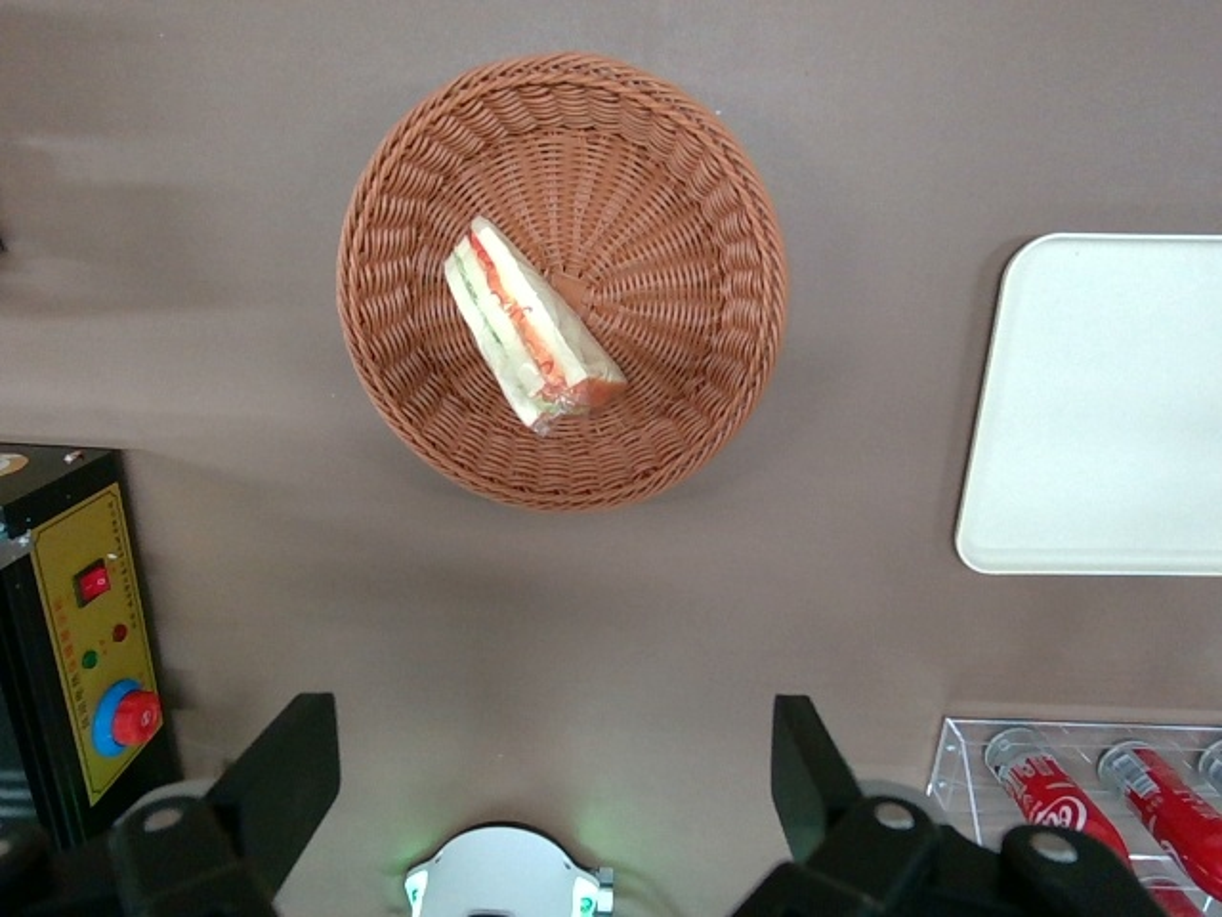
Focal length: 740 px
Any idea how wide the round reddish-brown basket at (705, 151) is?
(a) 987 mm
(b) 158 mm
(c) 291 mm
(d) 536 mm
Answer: (c)
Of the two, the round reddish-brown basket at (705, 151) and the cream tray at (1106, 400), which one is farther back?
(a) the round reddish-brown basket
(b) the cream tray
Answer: (b)
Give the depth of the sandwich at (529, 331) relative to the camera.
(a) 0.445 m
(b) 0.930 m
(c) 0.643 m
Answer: (a)
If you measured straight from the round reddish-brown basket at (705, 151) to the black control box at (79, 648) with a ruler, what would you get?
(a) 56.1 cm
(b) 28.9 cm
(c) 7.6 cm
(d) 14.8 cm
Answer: (a)
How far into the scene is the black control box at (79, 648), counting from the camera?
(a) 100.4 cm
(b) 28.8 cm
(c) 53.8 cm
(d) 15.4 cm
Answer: (c)
